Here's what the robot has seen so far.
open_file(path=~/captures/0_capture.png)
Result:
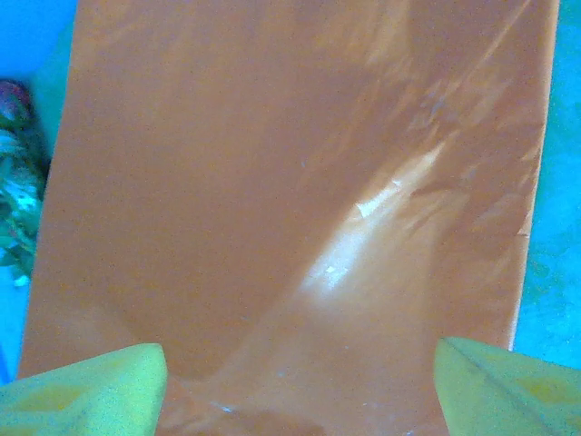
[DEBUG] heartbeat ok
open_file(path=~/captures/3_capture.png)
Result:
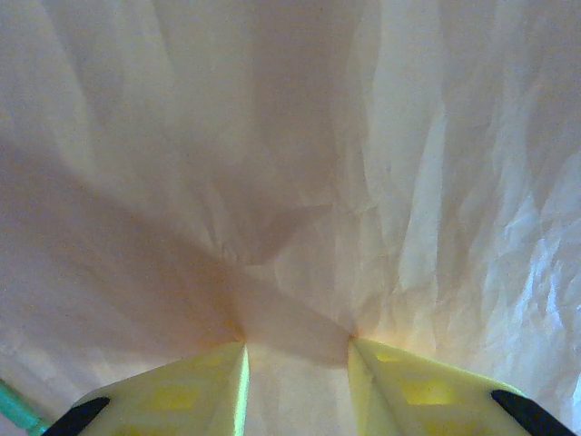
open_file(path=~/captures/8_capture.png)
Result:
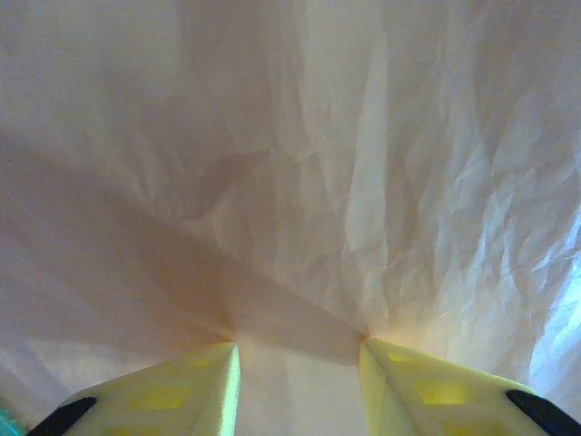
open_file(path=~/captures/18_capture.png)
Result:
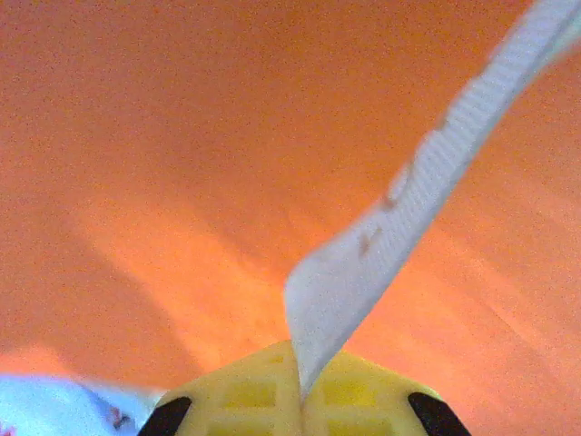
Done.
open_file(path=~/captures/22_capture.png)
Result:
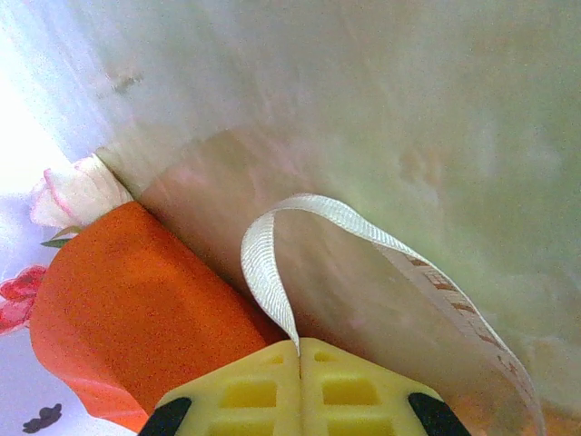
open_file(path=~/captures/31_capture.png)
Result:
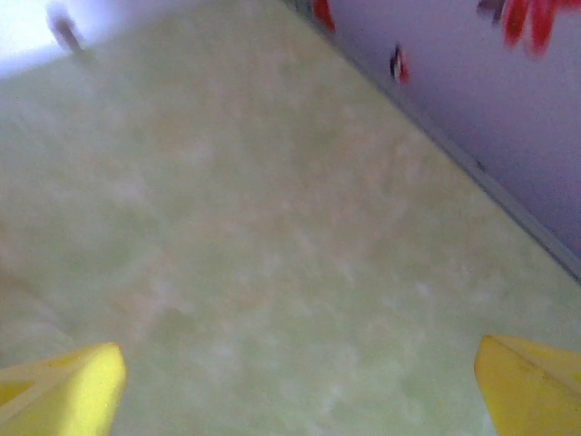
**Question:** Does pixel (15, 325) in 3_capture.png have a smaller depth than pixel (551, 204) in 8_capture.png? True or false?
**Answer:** false

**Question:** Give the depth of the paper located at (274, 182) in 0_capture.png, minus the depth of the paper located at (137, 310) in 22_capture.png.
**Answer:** 10.8cm

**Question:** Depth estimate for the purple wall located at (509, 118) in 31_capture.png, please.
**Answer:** about 31.8cm

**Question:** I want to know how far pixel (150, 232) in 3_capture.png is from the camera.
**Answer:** about 7.8cm

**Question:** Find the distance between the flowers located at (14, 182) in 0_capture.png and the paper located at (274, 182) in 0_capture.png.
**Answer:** about 37.2cm

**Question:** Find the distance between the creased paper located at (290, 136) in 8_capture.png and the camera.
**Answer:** about 6.6cm

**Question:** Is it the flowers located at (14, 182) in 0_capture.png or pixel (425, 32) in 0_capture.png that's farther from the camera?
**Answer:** the flowers located at (14, 182) in 0_capture.png

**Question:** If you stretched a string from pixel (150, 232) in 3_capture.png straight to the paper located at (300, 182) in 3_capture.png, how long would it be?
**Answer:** about 3.5cm

